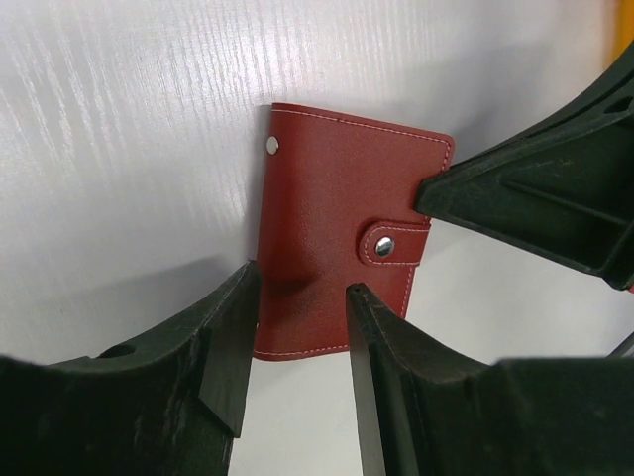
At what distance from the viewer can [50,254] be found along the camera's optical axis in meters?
0.123

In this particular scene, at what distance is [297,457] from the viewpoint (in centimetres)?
20.9

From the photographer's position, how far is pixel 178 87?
0.132m

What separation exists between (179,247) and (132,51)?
2.64 inches

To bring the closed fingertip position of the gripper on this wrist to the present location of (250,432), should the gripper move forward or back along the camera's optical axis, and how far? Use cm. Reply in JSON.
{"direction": "forward", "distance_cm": 3.8}

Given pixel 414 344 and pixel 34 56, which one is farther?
pixel 34 56

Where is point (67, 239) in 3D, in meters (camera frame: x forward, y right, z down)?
(0.125, -0.082, -0.001)

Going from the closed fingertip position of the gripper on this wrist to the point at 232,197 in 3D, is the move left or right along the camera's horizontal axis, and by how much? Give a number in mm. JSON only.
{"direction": "left", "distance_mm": 28}

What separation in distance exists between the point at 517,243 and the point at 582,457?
154 millimetres

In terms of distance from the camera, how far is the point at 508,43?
218 millimetres

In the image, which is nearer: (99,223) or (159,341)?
(159,341)

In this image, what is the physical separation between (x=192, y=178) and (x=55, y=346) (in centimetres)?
7.4

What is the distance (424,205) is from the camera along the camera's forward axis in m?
0.171

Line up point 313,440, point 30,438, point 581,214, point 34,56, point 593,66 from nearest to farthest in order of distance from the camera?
point 30,438
point 34,56
point 581,214
point 313,440
point 593,66

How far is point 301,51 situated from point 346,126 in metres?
0.035

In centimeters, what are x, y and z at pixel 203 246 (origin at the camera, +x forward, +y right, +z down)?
(15.1, -4.5, 0.1)

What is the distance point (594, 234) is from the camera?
16.2cm

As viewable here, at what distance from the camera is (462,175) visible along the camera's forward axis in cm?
16.4

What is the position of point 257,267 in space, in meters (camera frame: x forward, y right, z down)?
(0.154, -0.025, 0.010)

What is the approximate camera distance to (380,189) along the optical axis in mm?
164

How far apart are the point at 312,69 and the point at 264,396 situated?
5.86 inches

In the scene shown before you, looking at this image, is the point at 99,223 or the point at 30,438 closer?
the point at 30,438

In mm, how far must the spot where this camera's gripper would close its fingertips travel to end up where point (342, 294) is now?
26

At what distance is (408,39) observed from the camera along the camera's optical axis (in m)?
0.179

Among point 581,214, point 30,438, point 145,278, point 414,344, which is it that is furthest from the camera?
point 581,214

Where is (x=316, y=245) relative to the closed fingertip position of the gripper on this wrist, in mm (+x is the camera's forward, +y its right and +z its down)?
(8, 5, -18)

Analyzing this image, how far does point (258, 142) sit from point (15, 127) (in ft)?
0.250
